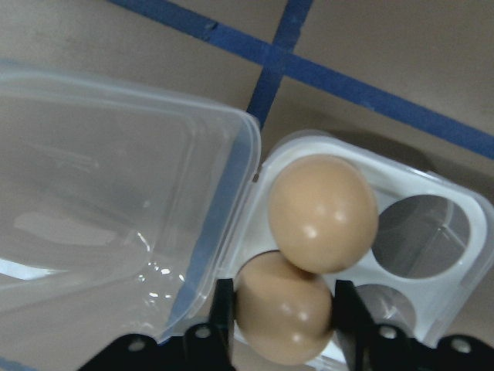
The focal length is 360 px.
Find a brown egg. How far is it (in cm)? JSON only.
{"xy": [323, 208], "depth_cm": 12.5}
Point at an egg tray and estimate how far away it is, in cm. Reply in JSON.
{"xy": [400, 278], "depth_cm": 16.0}
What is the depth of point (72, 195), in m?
0.186
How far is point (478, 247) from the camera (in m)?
0.151
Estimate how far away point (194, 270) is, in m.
0.200
